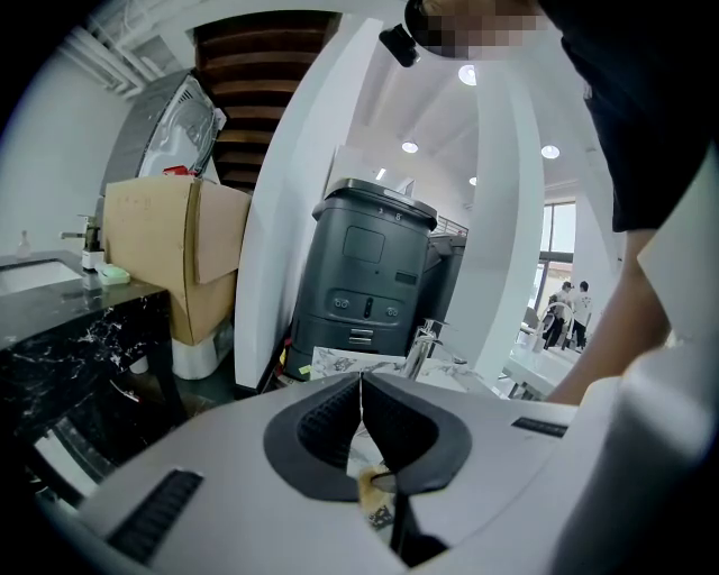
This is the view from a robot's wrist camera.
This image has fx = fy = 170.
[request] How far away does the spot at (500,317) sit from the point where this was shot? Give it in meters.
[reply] 0.473 meters
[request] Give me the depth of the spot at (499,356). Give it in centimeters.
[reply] 51.2 centimeters
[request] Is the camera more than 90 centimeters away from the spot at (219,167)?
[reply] yes
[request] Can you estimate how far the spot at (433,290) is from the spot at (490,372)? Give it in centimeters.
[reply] 60.1 centimeters
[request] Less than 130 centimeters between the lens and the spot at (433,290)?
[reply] yes
